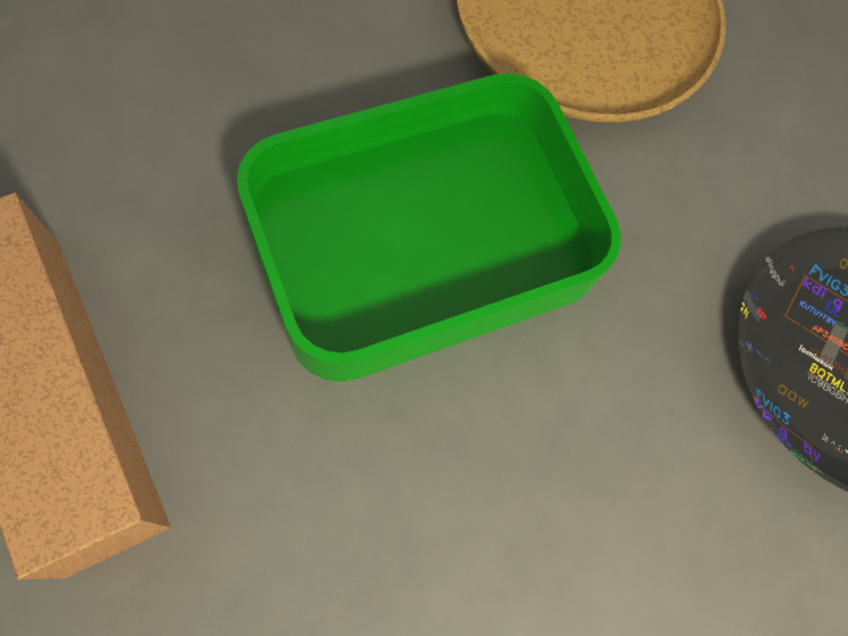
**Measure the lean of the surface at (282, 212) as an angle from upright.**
about 90 degrees

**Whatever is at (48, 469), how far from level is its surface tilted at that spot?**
about 0 degrees

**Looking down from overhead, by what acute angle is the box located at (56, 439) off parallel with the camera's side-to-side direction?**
about 63 degrees

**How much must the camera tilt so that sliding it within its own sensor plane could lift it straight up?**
about 70 degrees

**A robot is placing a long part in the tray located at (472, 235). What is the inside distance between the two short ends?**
about 17.1 cm

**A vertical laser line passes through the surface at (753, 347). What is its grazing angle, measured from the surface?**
about 57 degrees

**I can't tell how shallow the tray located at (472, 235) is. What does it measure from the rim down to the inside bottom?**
about 3.2 cm

